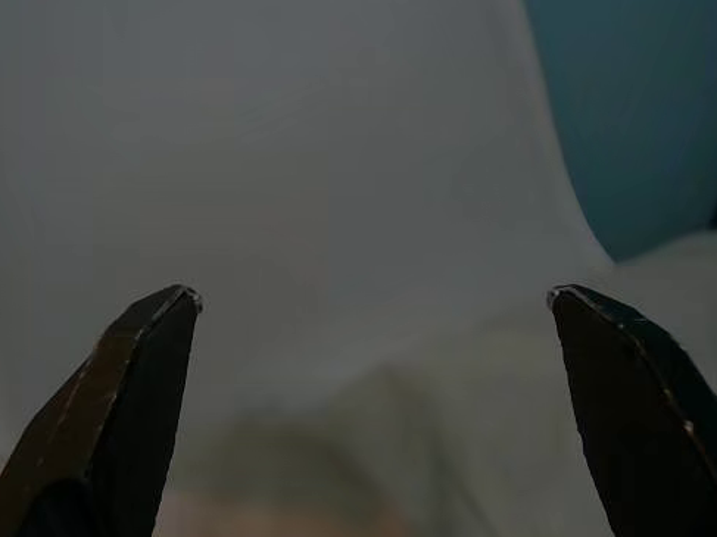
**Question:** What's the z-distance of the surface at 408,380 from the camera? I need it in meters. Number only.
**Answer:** 0.324

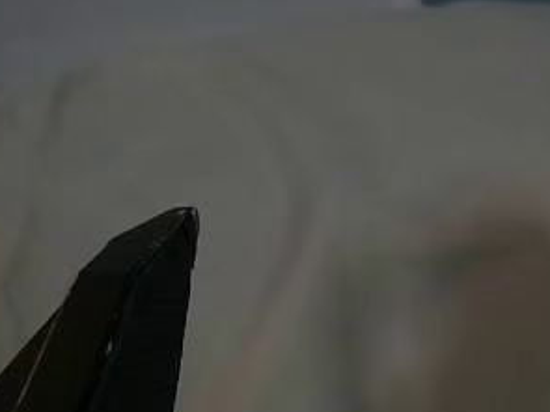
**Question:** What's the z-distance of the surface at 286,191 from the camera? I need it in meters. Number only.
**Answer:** 0.337

